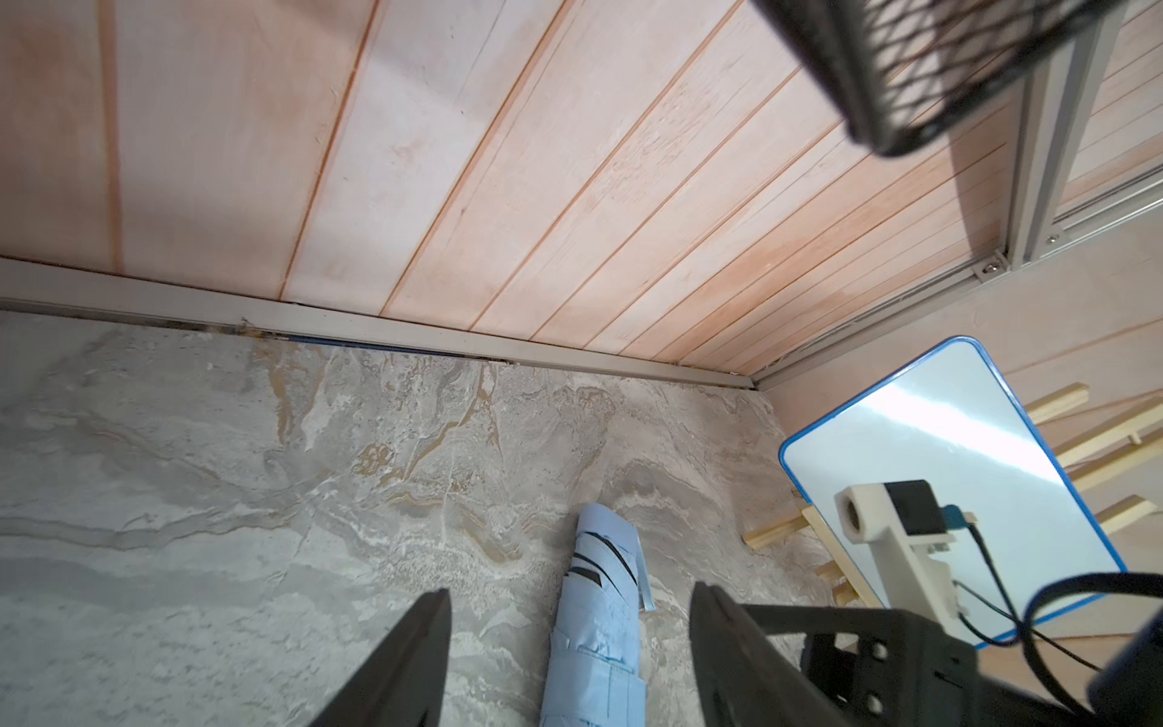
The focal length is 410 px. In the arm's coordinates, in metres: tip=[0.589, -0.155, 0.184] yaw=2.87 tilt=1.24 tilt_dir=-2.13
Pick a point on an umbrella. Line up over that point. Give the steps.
Umbrella: pixel (598, 629)
Where the gripper would land: (354, 659)
Offset right in the picture ≈ 0.131 m
Offset up in the picture ≈ 0.020 m
Picture right, in the arm's axes = (cos(yaw), sin(yaw)) = (cos(2.87), sin(2.87)) = (-0.963, 0.268)
Picture up, in the arm's axes = (-sin(yaw), cos(yaw)) = (-0.268, -0.963)
Move = offset right · picture right + offset up · picture up = 0.131 · (-0.963, 0.268) + 0.020 · (-0.268, -0.963) = (-0.132, 0.016) m
Goal = tip + move = (0.589, -0.155) + (-0.132, 0.016) = (0.457, -0.139) m
Distance to move = √((-0.132)² + 0.016²) = 0.133 m
Already lined up (within 0.02 m)? 0.133 ≥ 0.02, so no
